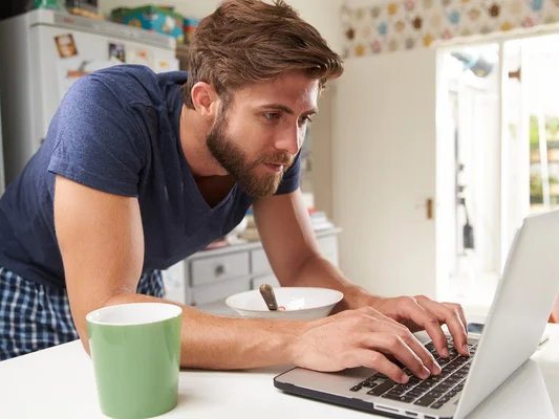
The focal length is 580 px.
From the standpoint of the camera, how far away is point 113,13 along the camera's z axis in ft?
9.37

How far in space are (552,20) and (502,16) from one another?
0.32m

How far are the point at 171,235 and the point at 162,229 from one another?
2 cm

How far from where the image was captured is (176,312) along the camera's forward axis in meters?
0.66

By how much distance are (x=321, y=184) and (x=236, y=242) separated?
193cm

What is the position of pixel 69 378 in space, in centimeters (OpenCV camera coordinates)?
(-28, 22, 76)

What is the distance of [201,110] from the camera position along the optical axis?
111cm

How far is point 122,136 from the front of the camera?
37.0 inches

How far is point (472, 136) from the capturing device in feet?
18.7

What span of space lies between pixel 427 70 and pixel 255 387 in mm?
3846

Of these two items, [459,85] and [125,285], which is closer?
[125,285]

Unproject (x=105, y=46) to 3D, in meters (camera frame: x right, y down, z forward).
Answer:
(-0.71, -0.67, 2.35)

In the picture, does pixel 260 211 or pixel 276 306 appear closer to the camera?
pixel 276 306

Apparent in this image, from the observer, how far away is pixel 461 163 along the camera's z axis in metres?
5.11

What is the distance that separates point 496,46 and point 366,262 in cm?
186

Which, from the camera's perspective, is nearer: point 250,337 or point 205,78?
point 250,337

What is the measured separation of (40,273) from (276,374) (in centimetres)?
64

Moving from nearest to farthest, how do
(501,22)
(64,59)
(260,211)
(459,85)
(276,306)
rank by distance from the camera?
(276,306) < (260,211) < (64,59) < (501,22) < (459,85)

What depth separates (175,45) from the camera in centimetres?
276

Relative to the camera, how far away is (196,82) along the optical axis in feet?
3.60

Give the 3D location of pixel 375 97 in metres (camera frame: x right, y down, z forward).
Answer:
(0.74, -0.86, 4.42)

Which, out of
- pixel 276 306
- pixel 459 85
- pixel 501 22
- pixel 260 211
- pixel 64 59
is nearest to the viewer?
pixel 276 306

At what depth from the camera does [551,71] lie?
5.68 meters
